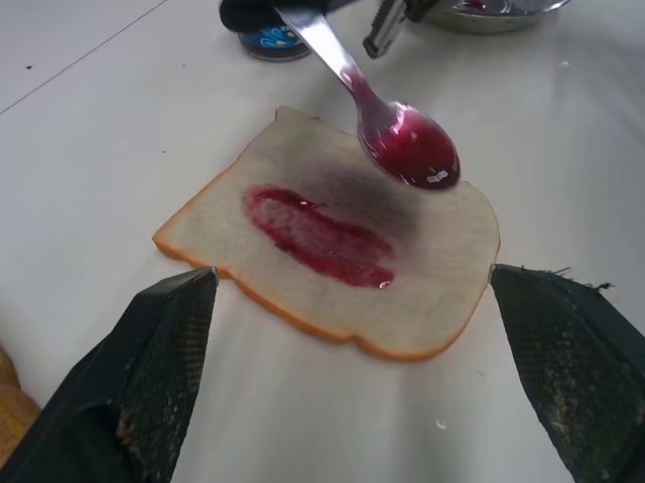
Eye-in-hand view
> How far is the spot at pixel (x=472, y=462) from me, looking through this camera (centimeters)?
12.8 centimeters
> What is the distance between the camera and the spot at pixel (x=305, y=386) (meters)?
0.144 meters
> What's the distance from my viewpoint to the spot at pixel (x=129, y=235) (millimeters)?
183 millimeters
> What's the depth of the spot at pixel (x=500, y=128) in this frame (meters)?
0.225 meters
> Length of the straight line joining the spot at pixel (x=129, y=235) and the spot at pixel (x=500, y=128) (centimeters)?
20.5 centimeters
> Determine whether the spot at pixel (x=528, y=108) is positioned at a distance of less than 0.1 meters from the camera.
no
